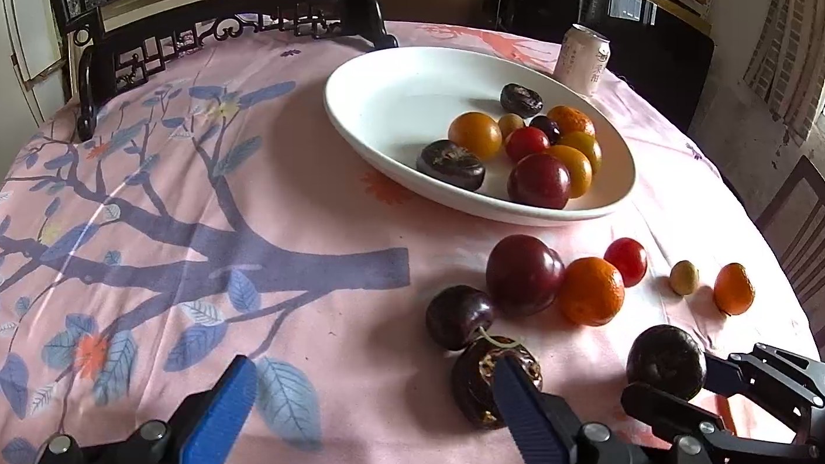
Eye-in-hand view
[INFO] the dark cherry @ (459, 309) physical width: 30 millimeters
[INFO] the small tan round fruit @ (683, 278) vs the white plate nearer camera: The small tan round fruit
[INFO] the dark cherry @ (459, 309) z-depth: 149 millimeters
